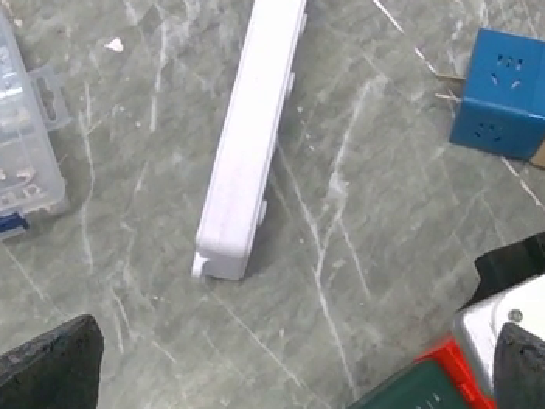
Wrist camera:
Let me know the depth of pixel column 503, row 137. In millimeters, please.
446
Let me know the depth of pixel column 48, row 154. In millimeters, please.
421
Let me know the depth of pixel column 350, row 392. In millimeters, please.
420
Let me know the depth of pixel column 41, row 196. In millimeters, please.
410
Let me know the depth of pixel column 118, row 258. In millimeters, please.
441
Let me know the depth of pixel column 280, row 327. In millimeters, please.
432
